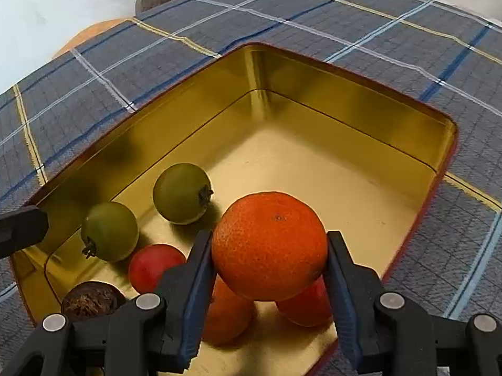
(1) Which horizontal direction must the wrinkly dark brown fruit at 88,299 itself travel to be centred in the picture?
A: left
B: right
Solution: B
(2) Looking at this image, is the orange at 269,240 too wide for a gripper whose fingers open to 60 millimetres?
A: Yes
B: No
Solution: B
(3) Image-space vertical direction of the orange at 269,240 relative to the wrinkly dark brown fruit at 88,299: up or down?
A: down
B: up
Solution: B
(4) The wrinkly dark brown fruit at 88,299: which way does the orange at 269,240 have to move to get there, right or left?
A: left
B: right
Solution: A
